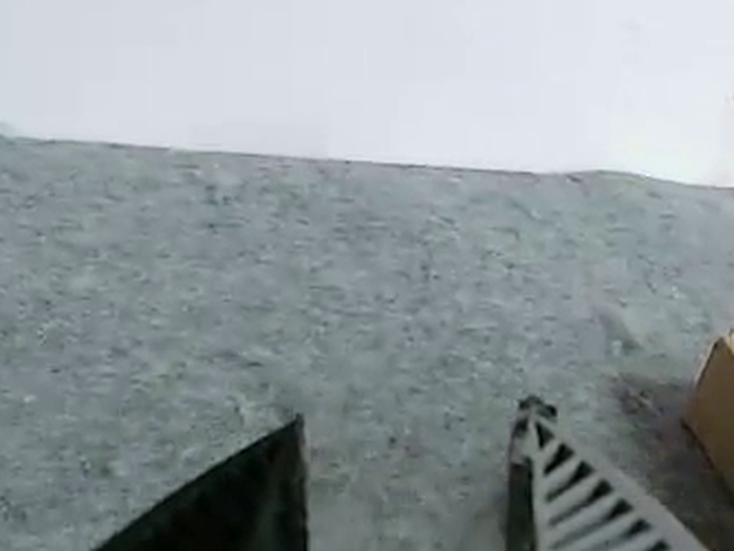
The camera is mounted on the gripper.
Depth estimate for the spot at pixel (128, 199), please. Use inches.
Approx. 16.2 inches
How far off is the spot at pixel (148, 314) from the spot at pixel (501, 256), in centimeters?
Approx. 16.5 centimeters
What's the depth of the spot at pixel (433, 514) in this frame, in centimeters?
Approx. 29.7 centimeters
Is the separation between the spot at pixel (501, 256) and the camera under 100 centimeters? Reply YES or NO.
YES
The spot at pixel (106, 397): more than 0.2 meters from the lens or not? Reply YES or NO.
YES
